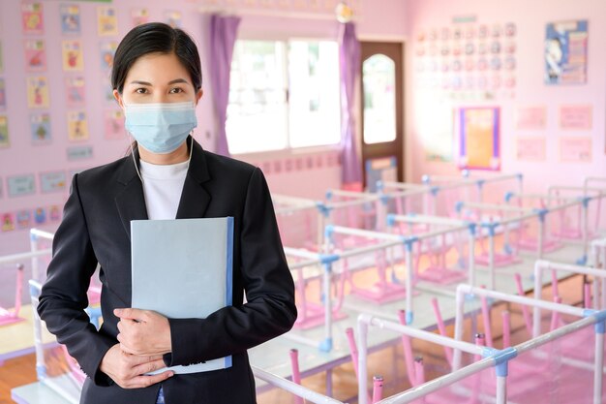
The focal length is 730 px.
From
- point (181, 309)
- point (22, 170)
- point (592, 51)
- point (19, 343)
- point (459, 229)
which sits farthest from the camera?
point (592, 51)

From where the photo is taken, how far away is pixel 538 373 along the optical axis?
2.23 meters

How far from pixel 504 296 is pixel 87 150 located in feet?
12.8

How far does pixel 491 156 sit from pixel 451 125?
0.59 meters

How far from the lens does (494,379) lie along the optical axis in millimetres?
1955

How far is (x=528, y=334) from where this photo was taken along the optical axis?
4.21 m

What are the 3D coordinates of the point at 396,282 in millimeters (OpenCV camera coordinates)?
(571, 491, 4465)

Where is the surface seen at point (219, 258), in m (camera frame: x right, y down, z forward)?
(-0.13, 0.09, 1.16)

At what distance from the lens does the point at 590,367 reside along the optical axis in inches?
97.2

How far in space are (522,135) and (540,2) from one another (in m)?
1.33

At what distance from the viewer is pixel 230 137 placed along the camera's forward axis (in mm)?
6789

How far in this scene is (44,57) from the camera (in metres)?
5.36

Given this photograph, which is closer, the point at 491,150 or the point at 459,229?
the point at 459,229

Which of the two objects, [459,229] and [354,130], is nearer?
[459,229]

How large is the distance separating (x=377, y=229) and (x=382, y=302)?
1648 millimetres

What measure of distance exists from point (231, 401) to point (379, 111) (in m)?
7.30

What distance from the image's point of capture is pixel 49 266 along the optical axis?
1.25 metres

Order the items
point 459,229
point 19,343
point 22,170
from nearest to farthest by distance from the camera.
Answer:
1. point 19,343
2. point 459,229
3. point 22,170

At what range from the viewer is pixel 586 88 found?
7.05 metres

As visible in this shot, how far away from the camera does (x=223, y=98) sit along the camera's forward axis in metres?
6.41

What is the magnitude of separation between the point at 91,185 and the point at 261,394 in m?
0.86

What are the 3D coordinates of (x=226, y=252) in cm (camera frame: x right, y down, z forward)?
(-12, 8, 116)
